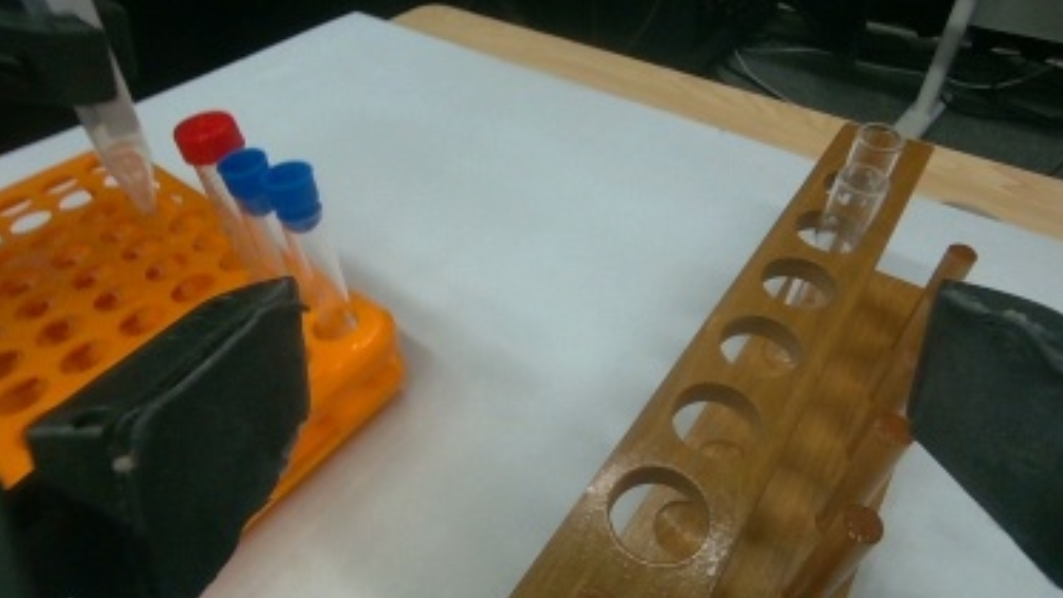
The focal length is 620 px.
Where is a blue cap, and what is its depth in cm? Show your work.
Pixel: (289, 189)
Edge pixels: (283, 162), (303, 231)
Apparent size = √((303 - 283)² + (231 - 162)²) = 72 px
Physical size ≈ 2.3 cm
Distance from the camera = focal length × physical size / apparent size = 620 × 2.3 / 72 = 19.8 cm
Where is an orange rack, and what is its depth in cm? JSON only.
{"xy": [72, 274], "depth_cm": 26.8}
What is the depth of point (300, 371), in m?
0.083
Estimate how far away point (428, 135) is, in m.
0.433
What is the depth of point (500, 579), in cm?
21.3
